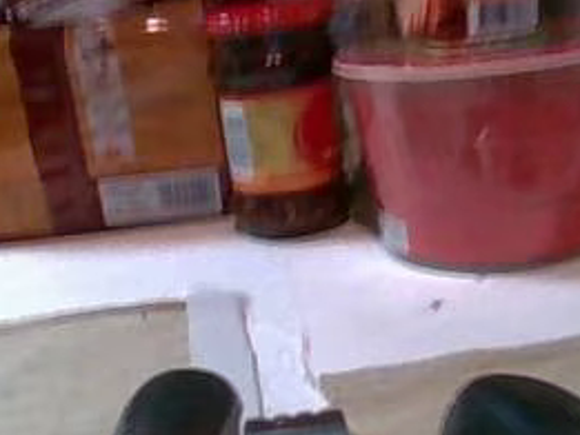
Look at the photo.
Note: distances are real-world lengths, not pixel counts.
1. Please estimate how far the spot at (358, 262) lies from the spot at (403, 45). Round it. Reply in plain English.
0.09 metres
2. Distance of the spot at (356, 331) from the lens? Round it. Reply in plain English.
0.33 metres, roughly.
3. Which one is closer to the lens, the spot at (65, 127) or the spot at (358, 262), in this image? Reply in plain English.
The spot at (358, 262) sits closer.
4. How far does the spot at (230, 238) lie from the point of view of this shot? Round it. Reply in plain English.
0.46 metres or so.
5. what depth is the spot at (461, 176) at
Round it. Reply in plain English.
I'd estimate 0.36 metres.
